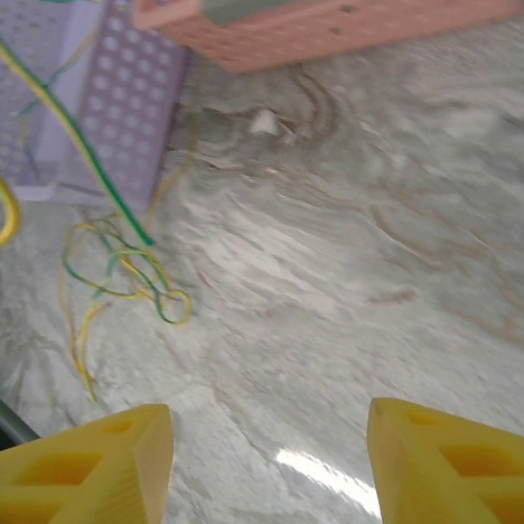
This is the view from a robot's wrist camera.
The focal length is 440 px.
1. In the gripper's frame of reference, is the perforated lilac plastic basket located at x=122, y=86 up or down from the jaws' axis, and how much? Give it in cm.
up: 4.8 centimetres
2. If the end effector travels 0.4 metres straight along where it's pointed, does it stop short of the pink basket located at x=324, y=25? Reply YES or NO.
NO
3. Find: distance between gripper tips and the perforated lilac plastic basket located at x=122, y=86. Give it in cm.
29.0 centimetres
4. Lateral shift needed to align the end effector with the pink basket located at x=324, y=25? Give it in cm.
right: 3.2 centimetres
